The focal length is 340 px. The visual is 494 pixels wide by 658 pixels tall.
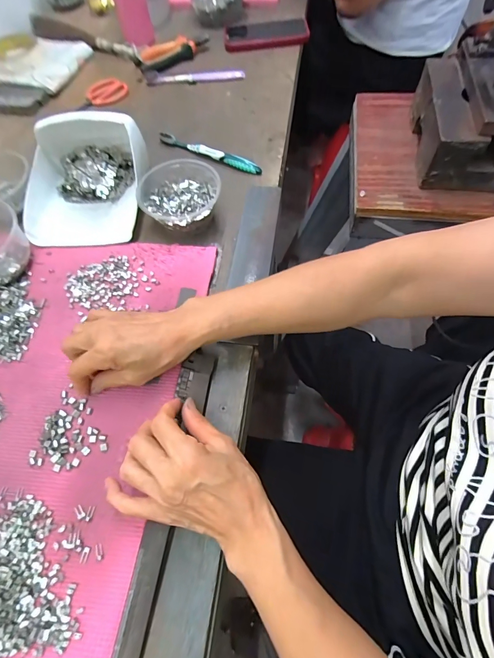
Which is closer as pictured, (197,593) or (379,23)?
(197,593)

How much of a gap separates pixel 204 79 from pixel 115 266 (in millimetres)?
441

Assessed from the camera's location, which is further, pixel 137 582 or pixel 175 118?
pixel 175 118

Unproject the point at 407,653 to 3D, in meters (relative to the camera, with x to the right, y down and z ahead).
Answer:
(0.176, 0.358, 0.373)

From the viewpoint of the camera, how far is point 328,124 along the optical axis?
105.4cm

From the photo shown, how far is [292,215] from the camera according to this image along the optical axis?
1.30 meters

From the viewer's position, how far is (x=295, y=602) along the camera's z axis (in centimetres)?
23.8

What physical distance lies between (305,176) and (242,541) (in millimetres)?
1452

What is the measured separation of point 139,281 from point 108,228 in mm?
112

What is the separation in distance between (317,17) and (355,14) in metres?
0.27

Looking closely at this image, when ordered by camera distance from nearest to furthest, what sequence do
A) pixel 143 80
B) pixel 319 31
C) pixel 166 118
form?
pixel 166 118, pixel 143 80, pixel 319 31

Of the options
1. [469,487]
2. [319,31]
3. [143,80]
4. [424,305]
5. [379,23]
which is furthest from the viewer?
[319,31]

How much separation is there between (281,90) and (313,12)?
67.4 centimetres

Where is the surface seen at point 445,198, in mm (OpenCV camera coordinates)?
(296, -195, 505)

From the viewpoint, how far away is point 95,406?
0.35 metres

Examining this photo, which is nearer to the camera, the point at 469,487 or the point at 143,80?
the point at 469,487

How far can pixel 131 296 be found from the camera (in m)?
0.41

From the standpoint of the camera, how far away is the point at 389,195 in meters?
0.52

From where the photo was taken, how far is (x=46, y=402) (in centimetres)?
35.3

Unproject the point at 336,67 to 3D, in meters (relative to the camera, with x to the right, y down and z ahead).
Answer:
(0.248, -0.723, 0.933)

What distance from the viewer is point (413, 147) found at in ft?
1.85

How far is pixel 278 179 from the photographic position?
505mm

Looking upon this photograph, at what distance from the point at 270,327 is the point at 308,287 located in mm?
55
